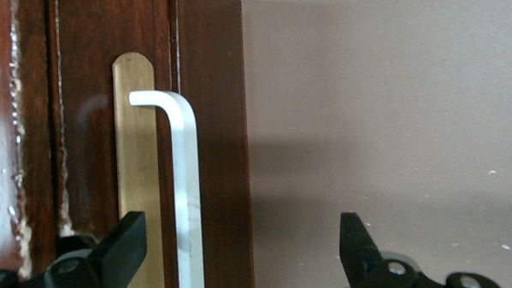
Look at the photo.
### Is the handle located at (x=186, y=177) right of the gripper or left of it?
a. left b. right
a

